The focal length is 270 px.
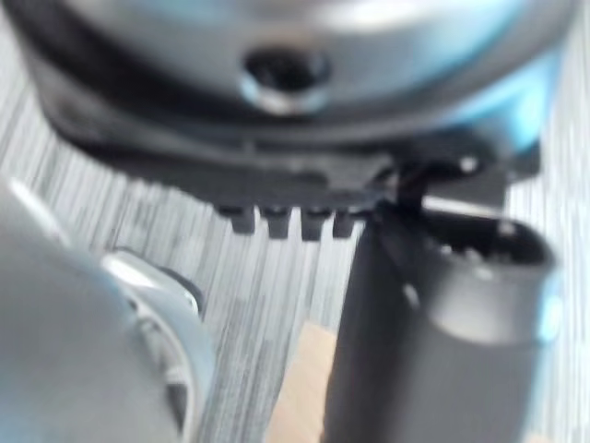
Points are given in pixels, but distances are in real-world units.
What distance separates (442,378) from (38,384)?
0.523 ft

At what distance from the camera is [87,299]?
0.538ft

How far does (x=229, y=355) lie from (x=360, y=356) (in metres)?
0.62

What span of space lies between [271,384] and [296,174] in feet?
2.28

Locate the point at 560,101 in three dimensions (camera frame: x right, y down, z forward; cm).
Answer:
(104.1, -56.6, 111.0)

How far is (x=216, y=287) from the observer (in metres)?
0.59

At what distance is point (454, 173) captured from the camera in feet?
0.15

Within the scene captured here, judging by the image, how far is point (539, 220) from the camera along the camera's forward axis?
42.01 inches

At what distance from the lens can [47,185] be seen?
476mm

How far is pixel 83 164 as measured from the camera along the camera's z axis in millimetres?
496

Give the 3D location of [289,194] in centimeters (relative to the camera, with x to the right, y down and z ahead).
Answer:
(-0.4, -1.0, 6.0)

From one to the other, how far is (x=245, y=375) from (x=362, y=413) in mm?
645

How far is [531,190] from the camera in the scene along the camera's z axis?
3.416 feet

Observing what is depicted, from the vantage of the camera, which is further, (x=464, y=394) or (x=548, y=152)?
(x=548, y=152)

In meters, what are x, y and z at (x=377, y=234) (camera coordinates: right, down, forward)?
(0.014, -0.001, 0.057)

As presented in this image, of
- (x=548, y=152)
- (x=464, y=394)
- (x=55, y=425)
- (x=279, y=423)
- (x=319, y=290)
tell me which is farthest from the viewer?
(x=548, y=152)

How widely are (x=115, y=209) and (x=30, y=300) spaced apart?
467 mm

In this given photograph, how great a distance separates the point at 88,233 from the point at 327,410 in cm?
59.1

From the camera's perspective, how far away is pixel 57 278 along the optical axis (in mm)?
145

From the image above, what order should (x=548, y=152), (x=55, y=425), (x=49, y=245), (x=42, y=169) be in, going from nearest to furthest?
1. (x=55, y=425)
2. (x=49, y=245)
3. (x=42, y=169)
4. (x=548, y=152)

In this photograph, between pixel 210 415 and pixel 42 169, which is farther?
pixel 210 415

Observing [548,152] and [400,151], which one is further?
[548,152]

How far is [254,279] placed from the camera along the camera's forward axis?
2.054 ft
